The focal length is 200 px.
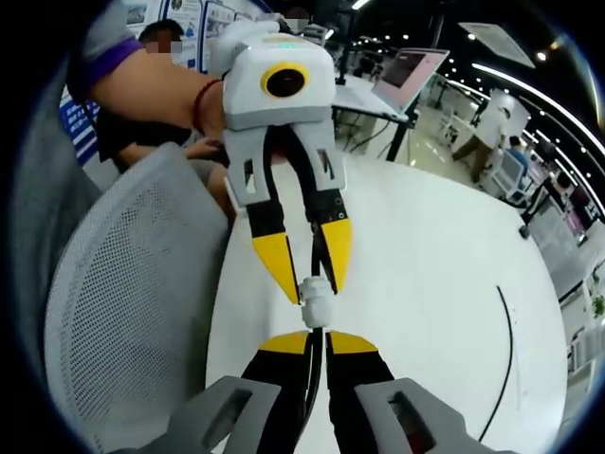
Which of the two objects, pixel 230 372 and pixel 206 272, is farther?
pixel 206 272

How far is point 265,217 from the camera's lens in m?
0.126

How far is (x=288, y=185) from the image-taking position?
0.395m

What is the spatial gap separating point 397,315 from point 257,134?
0.905 feet

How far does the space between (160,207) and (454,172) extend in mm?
3703

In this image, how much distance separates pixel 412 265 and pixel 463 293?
128 millimetres

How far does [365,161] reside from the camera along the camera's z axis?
1.659ft

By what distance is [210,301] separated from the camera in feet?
0.812

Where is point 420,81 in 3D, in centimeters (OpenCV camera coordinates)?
(28.5, -36.6, 33.7)

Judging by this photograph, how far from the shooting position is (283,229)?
0.410ft

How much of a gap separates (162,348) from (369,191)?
0.452 meters

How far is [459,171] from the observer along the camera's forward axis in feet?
8.632

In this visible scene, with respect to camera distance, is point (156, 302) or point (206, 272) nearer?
point (156, 302)

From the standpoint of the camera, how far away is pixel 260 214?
12.6 centimetres

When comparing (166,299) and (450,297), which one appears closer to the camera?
(166,299)

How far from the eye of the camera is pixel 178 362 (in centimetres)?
16.3

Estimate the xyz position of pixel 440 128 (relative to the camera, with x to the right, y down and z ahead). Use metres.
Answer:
(2.950, -2.196, 3.231)

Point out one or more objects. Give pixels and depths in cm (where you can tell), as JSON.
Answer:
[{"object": "gland", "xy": [314, 299], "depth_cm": 11.7}, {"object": "thin black cable", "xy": [316, 354]}]
